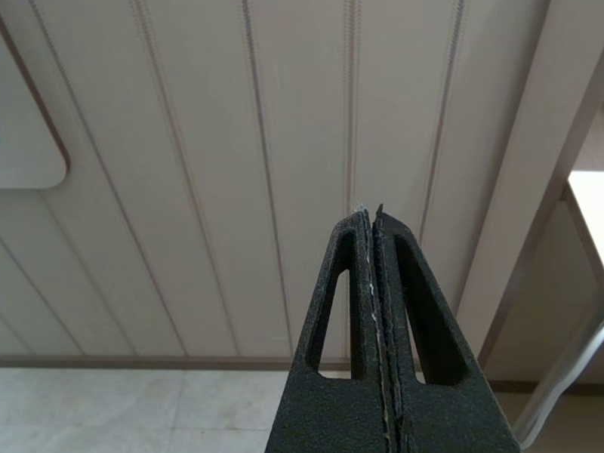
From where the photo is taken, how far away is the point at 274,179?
29.28 inches

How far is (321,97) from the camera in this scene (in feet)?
2.07

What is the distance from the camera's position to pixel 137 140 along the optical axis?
2.354 ft

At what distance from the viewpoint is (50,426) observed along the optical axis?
1207 mm

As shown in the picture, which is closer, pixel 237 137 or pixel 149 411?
pixel 237 137

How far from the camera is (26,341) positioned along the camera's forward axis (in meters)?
1.24

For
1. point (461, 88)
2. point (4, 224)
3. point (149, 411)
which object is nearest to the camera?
point (461, 88)

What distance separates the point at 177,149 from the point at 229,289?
13.77 inches

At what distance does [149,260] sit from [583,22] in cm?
77.5

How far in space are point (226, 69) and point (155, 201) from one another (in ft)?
0.93

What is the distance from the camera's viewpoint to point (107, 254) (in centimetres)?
92.8

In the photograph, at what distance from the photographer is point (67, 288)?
40.59 inches

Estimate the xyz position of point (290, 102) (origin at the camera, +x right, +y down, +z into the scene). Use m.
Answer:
(-0.014, -0.159, 0.640)

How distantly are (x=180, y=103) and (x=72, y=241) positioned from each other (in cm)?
40.0

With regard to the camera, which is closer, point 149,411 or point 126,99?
point 126,99

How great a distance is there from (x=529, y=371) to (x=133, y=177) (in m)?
0.94

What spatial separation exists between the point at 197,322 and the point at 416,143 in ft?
2.16

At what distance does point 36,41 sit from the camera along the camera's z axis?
2.026ft

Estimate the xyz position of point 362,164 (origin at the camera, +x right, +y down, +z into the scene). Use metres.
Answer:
(0.087, -0.087, 0.702)

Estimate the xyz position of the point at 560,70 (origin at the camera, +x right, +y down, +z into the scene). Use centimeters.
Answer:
(24.6, -14.8, 45.8)

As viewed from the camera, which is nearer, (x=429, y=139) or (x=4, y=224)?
(x=429, y=139)

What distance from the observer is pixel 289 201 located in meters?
0.77

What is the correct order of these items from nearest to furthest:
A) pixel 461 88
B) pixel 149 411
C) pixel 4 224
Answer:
pixel 461 88, pixel 4 224, pixel 149 411
